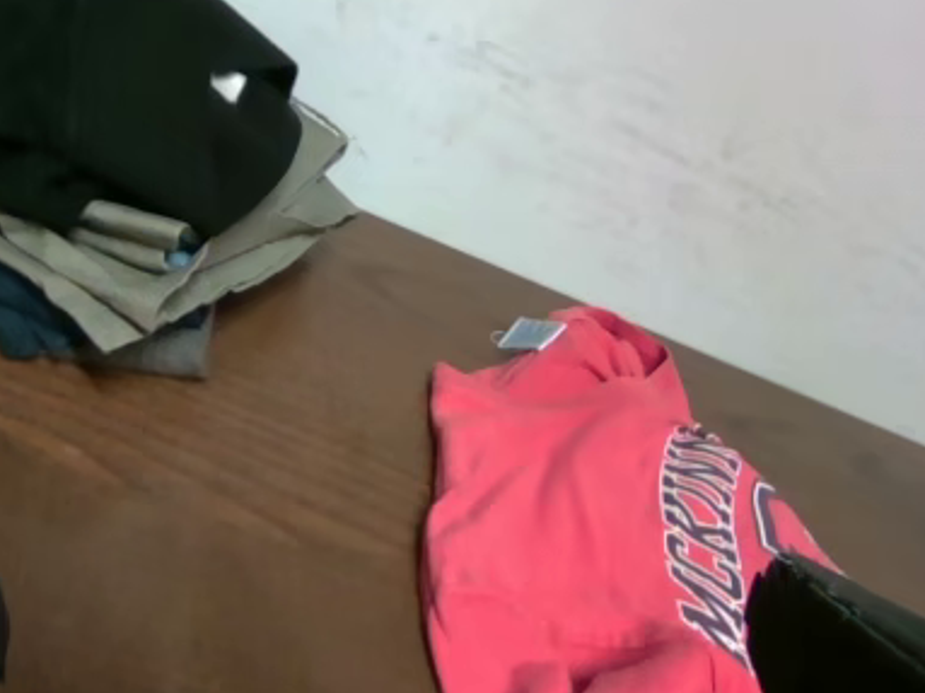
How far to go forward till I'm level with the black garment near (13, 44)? around 275 mm
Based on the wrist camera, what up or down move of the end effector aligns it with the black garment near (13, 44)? 33 mm up
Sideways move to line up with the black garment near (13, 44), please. 154 mm left
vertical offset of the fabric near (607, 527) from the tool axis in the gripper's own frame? 191 mm down
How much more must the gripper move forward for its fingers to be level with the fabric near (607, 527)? around 235 mm
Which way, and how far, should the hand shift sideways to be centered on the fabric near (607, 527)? 114 mm right
